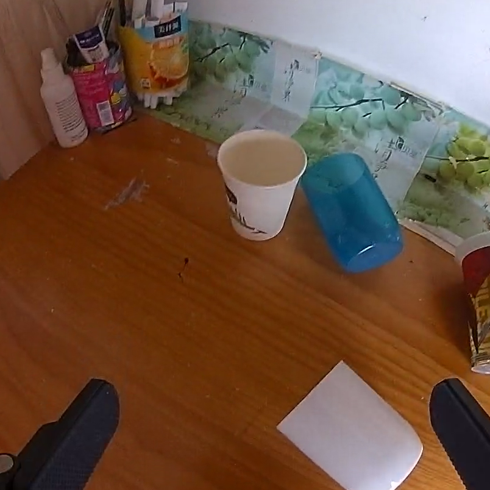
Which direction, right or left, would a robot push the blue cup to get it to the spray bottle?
left

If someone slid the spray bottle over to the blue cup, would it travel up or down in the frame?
down

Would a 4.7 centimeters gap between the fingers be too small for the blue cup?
yes

